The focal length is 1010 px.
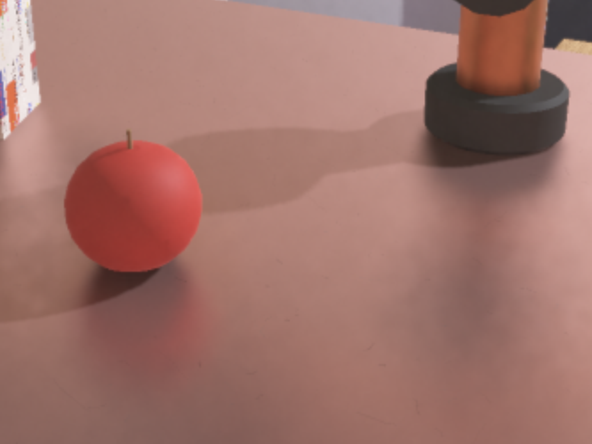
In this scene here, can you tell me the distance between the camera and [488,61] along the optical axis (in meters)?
0.642

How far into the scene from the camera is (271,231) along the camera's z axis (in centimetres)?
56.2

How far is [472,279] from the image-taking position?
51.9 cm

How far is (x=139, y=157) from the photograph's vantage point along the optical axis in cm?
49.7

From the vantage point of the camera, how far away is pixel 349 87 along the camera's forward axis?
760 millimetres

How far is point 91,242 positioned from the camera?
49.5 cm

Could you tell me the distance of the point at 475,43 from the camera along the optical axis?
642 millimetres
